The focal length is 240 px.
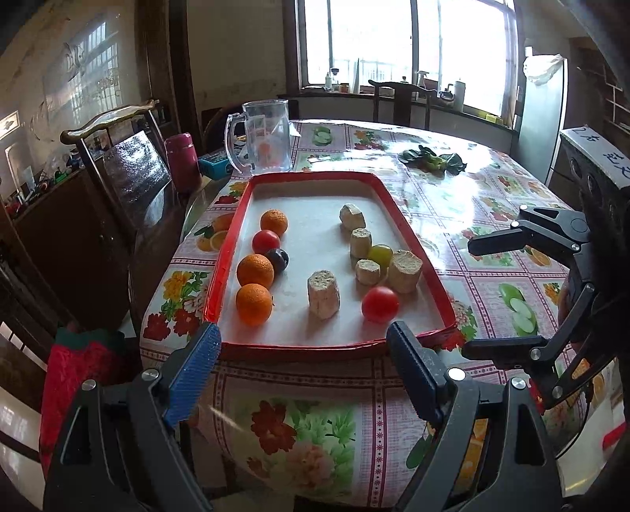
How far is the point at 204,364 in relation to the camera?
88 mm

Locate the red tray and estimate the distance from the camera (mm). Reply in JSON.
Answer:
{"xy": [227, 272], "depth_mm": 217}

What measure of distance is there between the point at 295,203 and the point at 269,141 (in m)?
0.116

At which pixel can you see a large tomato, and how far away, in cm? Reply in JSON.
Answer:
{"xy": [380, 304], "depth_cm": 17.1}

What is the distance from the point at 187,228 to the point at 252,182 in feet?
0.373

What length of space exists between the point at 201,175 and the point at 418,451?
54.5 cm

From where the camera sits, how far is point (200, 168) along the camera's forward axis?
0.442 metres

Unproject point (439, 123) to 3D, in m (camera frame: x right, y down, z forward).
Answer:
(0.871, -0.871, 1.201)

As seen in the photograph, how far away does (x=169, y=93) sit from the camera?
106.4 centimetres

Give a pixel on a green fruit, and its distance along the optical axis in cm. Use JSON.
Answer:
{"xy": [380, 254], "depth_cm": 22.1}

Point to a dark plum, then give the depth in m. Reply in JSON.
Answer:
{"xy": [278, 259], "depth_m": 0.218}

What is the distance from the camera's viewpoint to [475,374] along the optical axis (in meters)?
0.139

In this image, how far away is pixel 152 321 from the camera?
196mm

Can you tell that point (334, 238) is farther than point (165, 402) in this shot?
Yes

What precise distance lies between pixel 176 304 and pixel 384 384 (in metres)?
0.193

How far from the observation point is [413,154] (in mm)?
459

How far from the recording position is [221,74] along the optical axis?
1.287 meters

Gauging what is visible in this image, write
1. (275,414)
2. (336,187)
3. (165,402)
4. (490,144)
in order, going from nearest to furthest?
(165,402), (275,414), (336,187), (490,144)

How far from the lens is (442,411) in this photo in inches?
2.65

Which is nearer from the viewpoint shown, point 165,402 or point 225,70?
point 165,402

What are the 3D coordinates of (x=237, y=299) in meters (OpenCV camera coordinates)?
(-0.049, 0.031, 0.176)
